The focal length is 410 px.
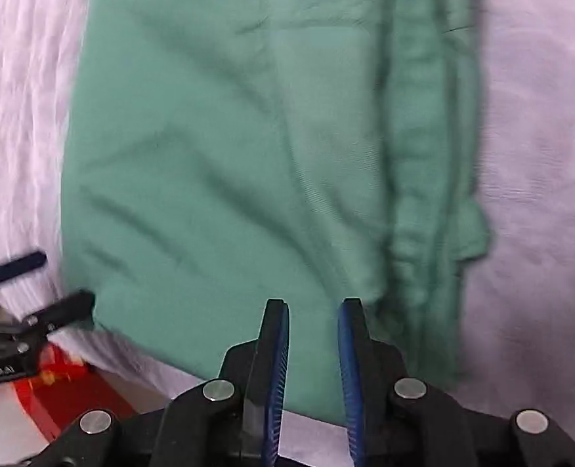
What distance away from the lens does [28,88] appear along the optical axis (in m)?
0.38

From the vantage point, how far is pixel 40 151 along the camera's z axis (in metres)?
0.36

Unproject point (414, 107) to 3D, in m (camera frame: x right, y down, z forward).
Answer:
(0.047, -0.046, 0.139)

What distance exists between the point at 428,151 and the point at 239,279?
0.11m

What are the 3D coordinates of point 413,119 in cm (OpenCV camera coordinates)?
(4.6, -4.2, 13.9)

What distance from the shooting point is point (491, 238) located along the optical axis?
15.2cm

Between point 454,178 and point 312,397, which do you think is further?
point 312,397

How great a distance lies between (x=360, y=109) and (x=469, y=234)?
6.7 cm

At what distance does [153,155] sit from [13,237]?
1.019 ft

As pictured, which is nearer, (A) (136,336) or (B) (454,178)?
(B) (454,178)

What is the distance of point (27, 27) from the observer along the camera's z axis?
412 mm

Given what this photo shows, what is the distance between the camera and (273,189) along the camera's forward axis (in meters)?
0.17

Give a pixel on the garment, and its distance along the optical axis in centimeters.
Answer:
(255, 90), 16.5 centimeters

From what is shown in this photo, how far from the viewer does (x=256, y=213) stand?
0.594 feet

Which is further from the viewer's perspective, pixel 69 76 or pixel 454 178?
pixel 69 76

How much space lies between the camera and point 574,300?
5.25 inches

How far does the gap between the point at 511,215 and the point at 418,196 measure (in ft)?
0.15

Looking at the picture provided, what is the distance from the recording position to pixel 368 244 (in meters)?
0.14
